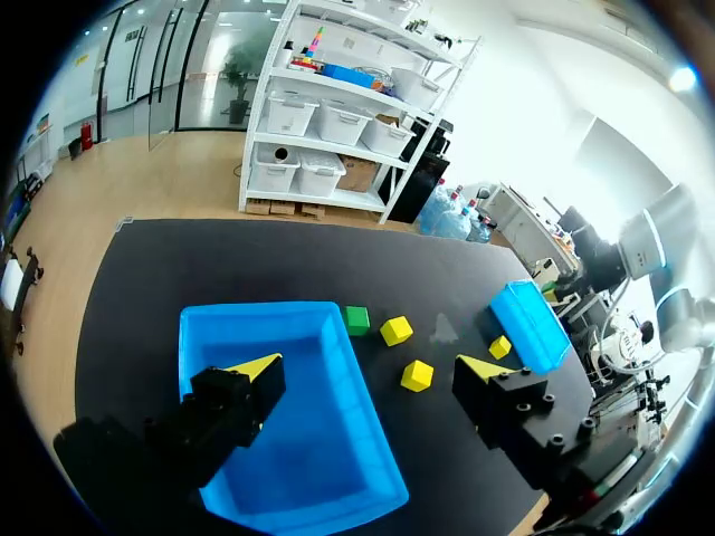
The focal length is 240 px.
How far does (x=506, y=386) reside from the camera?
0.063 m

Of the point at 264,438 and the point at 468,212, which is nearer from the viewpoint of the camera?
the point at 264,438

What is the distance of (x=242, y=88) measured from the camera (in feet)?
5.876

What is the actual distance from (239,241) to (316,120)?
1294 millimetres

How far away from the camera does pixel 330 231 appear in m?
0.444

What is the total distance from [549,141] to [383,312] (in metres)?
3.739

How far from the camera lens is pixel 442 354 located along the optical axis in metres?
0.355

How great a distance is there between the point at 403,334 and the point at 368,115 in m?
1.457

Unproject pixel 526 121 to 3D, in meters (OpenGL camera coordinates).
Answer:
(2.028, 1.944, -2.024)

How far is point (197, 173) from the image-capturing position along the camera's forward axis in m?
1.429

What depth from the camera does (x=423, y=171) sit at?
1640 mm

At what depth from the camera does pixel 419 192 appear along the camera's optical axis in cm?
179.8

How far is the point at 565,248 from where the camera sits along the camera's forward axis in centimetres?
178.7

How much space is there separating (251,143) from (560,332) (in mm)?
1591

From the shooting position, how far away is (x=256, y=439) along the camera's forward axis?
0.179 meters

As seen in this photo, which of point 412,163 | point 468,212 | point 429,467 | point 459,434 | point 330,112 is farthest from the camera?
point 468,212

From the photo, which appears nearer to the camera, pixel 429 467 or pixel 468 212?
pixel 429 467

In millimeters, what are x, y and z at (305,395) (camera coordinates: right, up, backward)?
(-71, -140, -235)

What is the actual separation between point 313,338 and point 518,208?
336.8 cm

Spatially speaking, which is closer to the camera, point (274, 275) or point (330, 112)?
point (274, 275)

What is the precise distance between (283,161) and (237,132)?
67.72 inches

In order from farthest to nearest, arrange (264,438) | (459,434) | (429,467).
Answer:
(459,434), (429,467), (264,438)

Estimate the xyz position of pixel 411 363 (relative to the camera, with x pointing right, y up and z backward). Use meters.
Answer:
(0.059, -0.124, -0.301)
